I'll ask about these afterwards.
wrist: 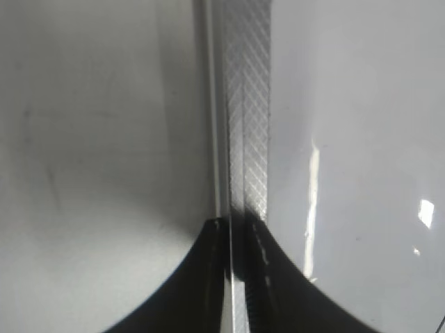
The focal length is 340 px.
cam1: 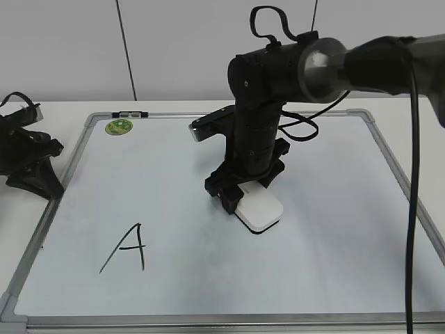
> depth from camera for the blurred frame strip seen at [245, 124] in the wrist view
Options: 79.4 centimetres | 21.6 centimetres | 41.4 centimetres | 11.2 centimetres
11.2 centimetres
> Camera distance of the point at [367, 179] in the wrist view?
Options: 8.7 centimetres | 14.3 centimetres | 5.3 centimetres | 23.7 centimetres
14.3 centimetres
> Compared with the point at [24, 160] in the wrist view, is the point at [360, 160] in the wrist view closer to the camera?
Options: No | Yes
No
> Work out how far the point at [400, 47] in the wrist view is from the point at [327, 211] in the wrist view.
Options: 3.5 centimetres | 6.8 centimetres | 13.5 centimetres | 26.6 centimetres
6.8 centimetres
